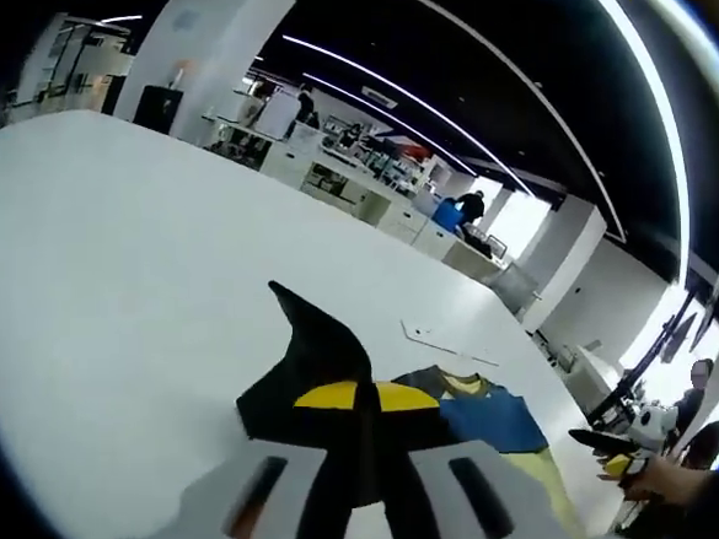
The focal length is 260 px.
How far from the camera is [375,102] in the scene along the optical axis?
5.301m

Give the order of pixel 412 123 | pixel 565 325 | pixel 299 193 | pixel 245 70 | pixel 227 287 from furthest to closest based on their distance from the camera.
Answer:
pixel 412 123, pixel 565 325, pixel 245 70, pixel 299 193, pixel 227 287

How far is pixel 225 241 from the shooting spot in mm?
398

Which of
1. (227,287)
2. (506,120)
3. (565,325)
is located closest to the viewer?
(227,287)

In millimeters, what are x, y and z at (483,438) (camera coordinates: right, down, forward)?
(178, 245, 283)

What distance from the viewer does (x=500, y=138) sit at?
3.859 meters

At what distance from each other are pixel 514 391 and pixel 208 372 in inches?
22.46

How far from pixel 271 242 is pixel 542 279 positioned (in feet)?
14.698

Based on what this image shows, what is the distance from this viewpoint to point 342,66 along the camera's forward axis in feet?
14.278

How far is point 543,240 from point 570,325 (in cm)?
172.1

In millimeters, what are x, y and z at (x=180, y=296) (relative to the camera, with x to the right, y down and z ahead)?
(-212, 31, 252)

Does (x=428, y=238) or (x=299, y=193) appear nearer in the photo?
(x=299, y=193)

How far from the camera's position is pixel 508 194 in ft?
18.054

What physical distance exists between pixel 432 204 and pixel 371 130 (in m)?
4.190

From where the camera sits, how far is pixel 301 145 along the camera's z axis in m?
1.997

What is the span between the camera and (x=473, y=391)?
0.378 metres

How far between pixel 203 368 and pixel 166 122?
2343mm

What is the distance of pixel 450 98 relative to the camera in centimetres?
363.8

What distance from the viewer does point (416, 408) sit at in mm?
82

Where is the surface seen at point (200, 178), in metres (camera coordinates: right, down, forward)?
(-0.410, -0.235, 0.549)

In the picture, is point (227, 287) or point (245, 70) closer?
point (227, 287)

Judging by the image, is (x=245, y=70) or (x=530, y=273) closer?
(x=245, y=70)

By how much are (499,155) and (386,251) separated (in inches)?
212.49
